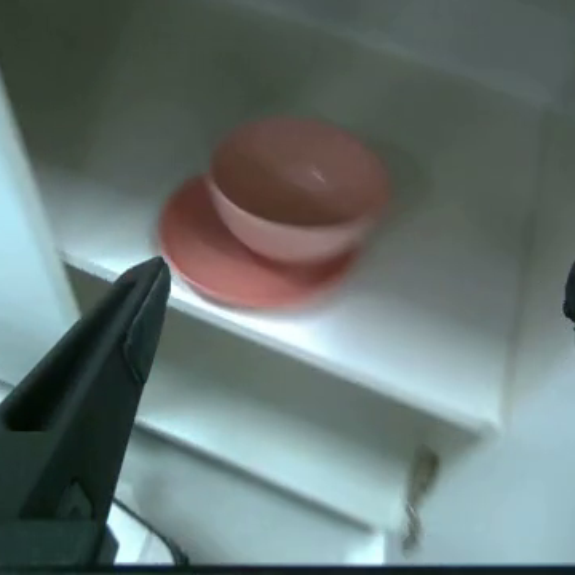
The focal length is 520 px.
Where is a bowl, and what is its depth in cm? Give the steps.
Position in the image: (296, 178)
Edges: (218, 150), (372, 227)
Apparent size = √((372 − 218)² + (227 − 150)²) = 172 px
Actual size ≈ 13.2 cm
Distance from the camera = focal length × actual size / apparent size = 520 × 13.2 / 172 = 39.9 cm
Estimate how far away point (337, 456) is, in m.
0.606
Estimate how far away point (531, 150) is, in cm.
53.1
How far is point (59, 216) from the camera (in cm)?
41.1
